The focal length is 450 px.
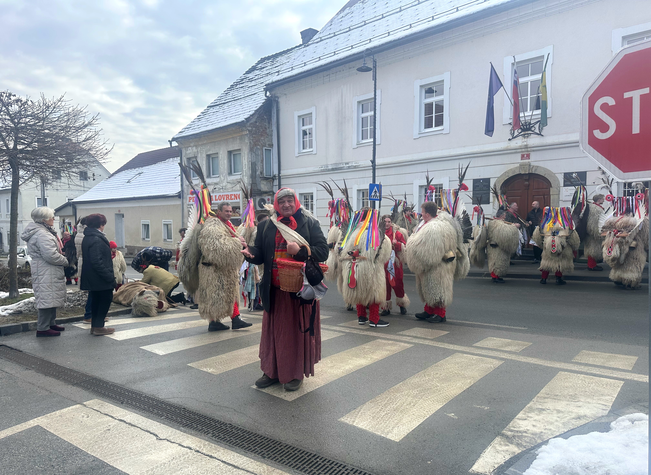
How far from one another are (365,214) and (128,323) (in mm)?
4269

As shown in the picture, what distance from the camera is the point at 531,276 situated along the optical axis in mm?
12000

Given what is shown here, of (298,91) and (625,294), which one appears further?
(298,91)

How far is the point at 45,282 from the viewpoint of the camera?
6.26 metres

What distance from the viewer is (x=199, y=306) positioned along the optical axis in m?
6.44

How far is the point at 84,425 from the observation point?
3516 millimetres

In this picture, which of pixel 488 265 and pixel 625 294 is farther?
pixel 488 265

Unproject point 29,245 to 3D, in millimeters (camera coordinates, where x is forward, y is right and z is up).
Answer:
(6332, -4197, -113)

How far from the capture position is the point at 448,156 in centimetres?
1548

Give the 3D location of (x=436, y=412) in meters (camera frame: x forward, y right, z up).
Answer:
(3.65, 0.91, -1.43)

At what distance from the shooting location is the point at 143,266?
32.7 ft

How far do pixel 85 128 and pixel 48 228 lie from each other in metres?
3.30

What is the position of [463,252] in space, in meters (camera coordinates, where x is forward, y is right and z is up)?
(7.17, 2.21, -0.24)

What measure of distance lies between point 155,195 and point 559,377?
26.1m

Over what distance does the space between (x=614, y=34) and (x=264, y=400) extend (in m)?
13.4

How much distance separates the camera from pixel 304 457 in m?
3.04

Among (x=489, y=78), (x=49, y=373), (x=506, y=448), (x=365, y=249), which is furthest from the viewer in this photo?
(x=489, y=78)

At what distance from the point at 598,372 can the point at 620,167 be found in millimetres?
3093

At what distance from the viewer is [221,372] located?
475 centimetres

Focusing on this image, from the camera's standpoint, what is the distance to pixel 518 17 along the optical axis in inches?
539

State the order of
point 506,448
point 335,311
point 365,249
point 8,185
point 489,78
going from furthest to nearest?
point 489,78
point 8,185
point 335,311
point 365,249
point 506,448

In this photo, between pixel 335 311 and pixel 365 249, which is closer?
pixel 365 249

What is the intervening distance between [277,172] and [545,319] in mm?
16855
